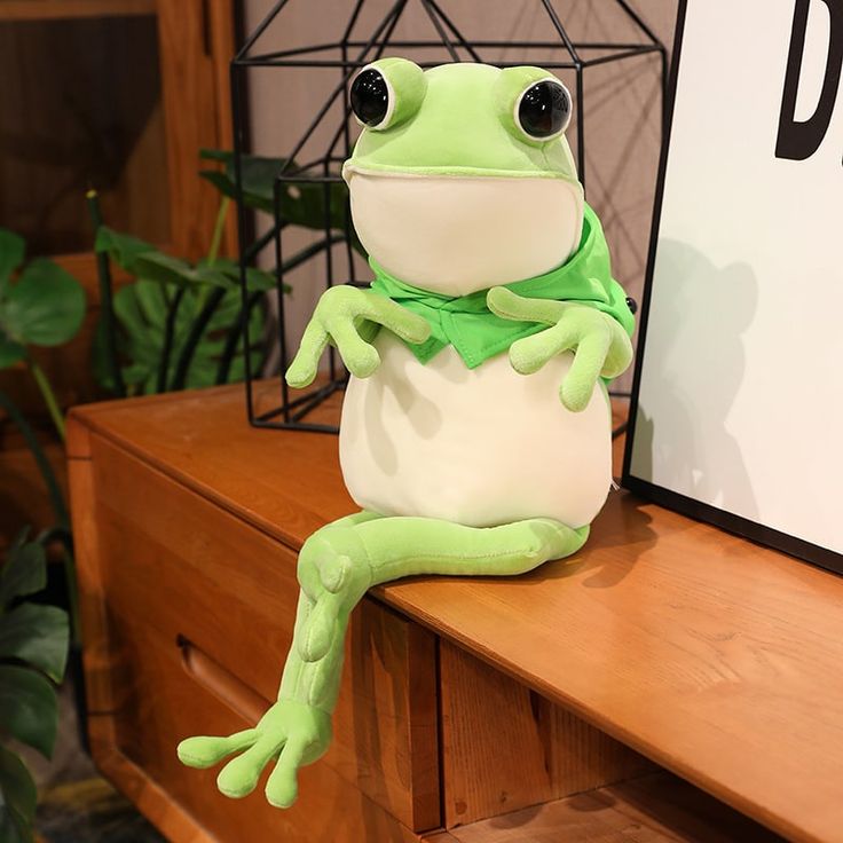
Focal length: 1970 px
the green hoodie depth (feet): 4.5
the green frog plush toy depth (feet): 4.5
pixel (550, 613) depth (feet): 4.4
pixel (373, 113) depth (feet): 4.4
